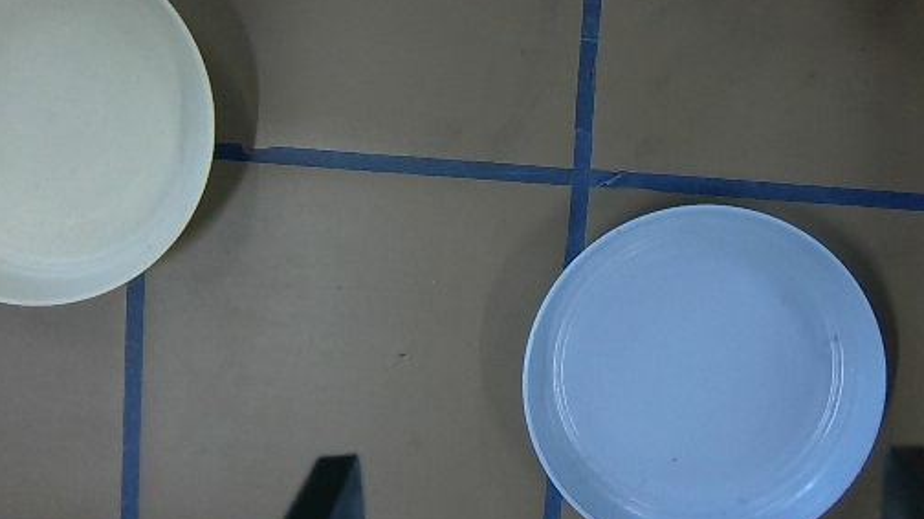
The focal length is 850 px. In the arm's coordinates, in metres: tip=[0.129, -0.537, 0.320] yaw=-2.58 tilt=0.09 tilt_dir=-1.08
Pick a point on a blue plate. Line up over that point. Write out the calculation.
Blue plate: pixel (703, 380)
Spot straight below the gripper: (573, 250)
Offset right in the image: about 0.074 m
Offset up in the image: about -0.078 m
Image right, in the arm's axes = (cos(yaw), sin(yaw)) = (cos(-2.58), sin(-2.58)) = (-0.846, -0.533)
Image up, in the arm's axes = (-sin(yaw), cos(yaw)) = (0.533, -0.846)
Move = offset right * image right + offset up * image up = 0.074 * (-0.846, -0.533) + (-0.078) * (0.533, -0.846) = (-0.104, 0.027) m
Target = tip + move = (0.129, -0.537) + (-0.104, 0.027) = (0.025, -0.510) m
Length of the move = sqrt((-0.104)^2 + 0.027^2) = 0.107 m
Lined up before the move (within 0.02 m)? 0.107 >= 0.02, so no
